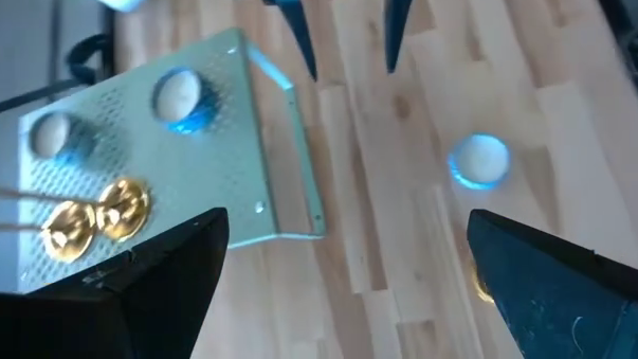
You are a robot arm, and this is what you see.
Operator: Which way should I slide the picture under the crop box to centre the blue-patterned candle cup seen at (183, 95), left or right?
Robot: right
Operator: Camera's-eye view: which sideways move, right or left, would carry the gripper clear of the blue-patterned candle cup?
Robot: right
